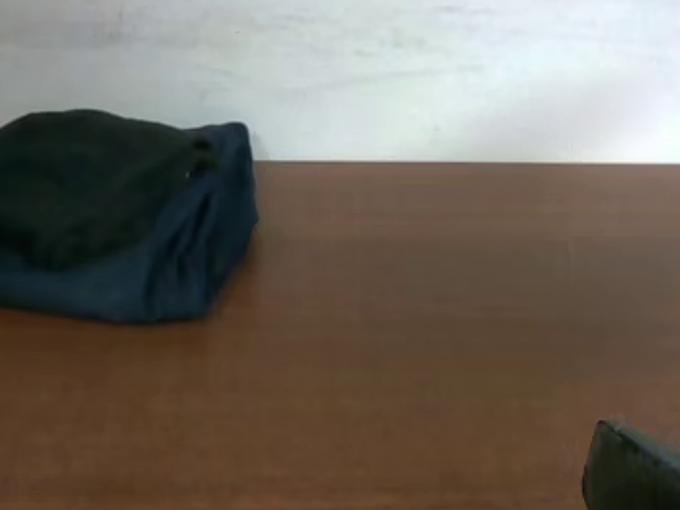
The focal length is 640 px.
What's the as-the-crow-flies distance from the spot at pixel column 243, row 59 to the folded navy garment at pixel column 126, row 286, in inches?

~11.0 inches

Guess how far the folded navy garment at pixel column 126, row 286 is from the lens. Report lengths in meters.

~0.379 meters

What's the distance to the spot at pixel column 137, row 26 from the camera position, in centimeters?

~54.8 centimeters

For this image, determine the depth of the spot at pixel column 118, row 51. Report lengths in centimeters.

~55.7 centimeters

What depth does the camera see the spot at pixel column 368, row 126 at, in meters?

~0.610 meters

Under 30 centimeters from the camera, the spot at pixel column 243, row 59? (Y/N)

N

